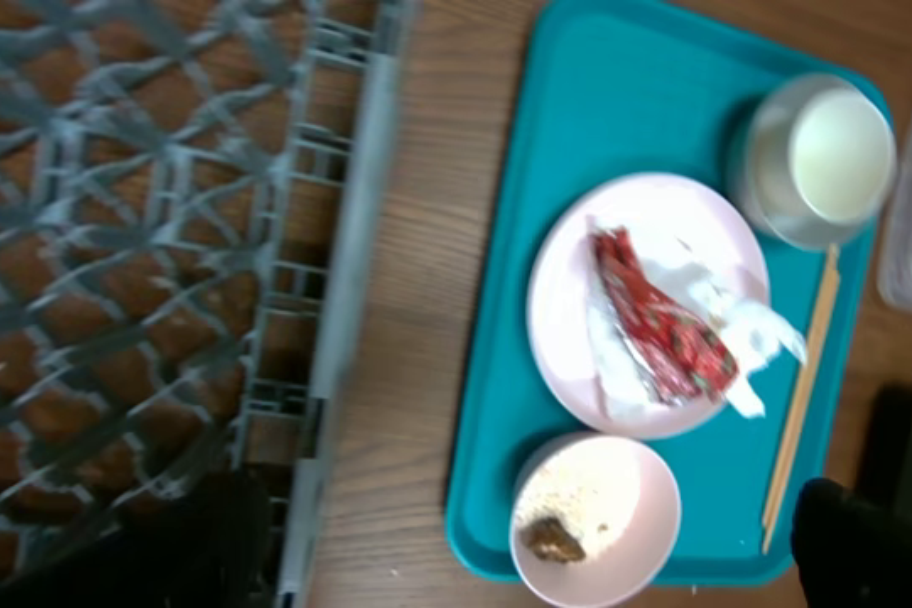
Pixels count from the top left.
Gripper-view vertical move to the teal tray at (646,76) ... Up.
the grey dish rack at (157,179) L-R distance from jaws ... 20.5 centimeters left.
the grey dish rack distance to camera ... 29.7 centimeters.
lateral correction for the teal tray ... 7.9 centimeters right.
